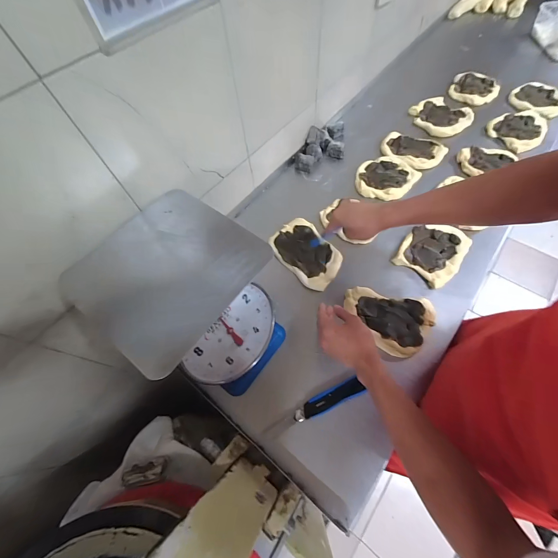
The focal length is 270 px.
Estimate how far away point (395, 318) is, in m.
0.57
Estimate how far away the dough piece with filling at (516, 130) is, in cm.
82.5
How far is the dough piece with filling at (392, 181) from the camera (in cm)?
77.4
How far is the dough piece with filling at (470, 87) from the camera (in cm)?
92.2
